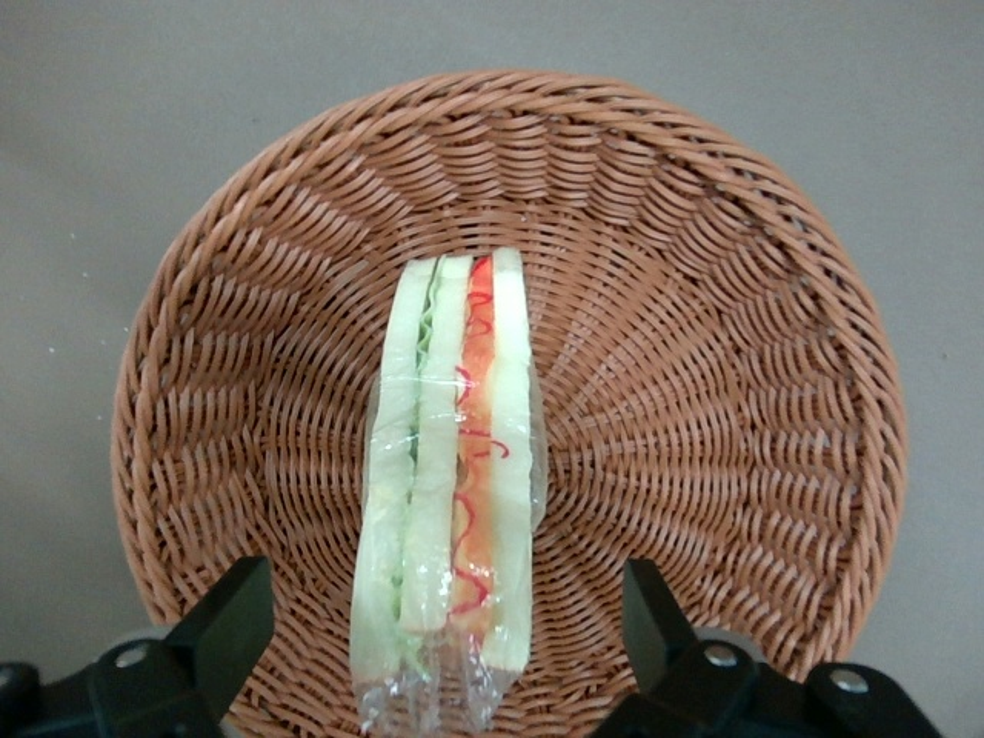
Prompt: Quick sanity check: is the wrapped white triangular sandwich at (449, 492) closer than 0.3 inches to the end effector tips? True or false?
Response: False.

